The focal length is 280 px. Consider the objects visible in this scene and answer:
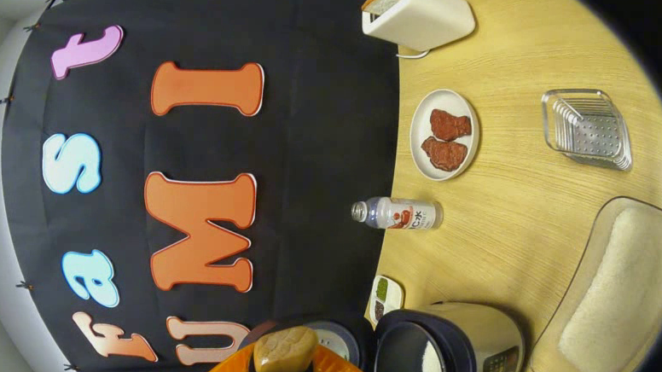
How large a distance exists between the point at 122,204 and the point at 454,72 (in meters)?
0.88

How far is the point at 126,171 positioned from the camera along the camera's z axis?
22.07 inches

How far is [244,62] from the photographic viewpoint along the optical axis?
2.000 feet

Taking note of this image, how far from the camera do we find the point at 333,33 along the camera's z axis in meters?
0.66

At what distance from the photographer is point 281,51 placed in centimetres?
63.0

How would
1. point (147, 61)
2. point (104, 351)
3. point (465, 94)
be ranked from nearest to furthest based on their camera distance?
point (465, 94)
point (147, 61)
point (104, 351)

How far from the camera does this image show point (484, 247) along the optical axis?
0.41 m

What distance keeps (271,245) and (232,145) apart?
32.0cm

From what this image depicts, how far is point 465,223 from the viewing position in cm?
46.3

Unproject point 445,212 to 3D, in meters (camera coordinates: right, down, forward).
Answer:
(0.238, 0.054, 0.523)

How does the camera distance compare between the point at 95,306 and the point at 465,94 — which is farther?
the point at 95,306

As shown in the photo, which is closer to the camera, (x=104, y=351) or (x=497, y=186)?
(x=497, y=186)

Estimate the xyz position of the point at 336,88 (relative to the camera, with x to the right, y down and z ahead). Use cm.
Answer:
(2.4, -29.7, 68.8)

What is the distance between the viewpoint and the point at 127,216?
57.7 cm

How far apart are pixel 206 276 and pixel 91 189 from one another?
44.6 cm

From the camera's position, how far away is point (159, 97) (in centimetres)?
55.9

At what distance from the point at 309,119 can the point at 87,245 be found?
767mm

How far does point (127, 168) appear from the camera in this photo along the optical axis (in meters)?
0.56

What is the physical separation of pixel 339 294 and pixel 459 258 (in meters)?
0.47

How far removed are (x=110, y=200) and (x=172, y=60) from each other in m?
0.47

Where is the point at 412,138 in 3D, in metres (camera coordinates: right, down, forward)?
(0.193, -0.129, 0.613)

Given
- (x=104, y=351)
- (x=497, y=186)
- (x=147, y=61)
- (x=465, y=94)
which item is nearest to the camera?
(x=497, y=186)

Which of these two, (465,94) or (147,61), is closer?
(465,94)
